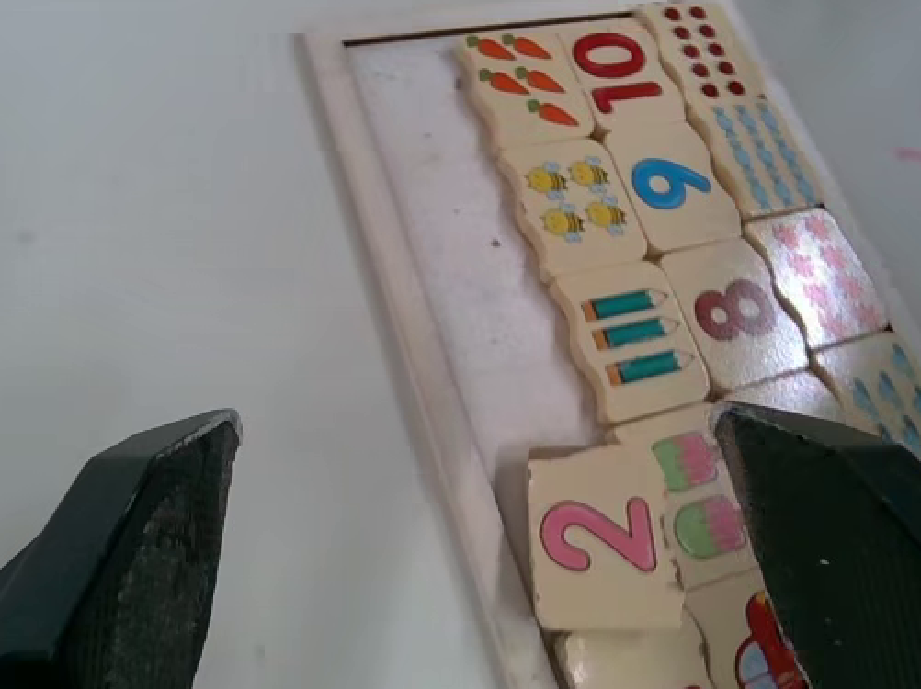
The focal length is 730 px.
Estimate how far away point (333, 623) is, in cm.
13.7
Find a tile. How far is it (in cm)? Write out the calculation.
Location: (749, 338)
Edge pixels: (708, 246), (765, 379)
Span in the image = √((765 − 708)² + (379 − 246)²) = 145 px
Physical span ≈ 3.5 cm
Distance = focal length × physical span / span in the image = 730 × 3.5 / 145 = 17.6 cm
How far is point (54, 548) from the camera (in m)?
0.06
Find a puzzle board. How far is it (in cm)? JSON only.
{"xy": [499, 392], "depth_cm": 15.8}
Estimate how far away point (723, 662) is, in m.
0.14
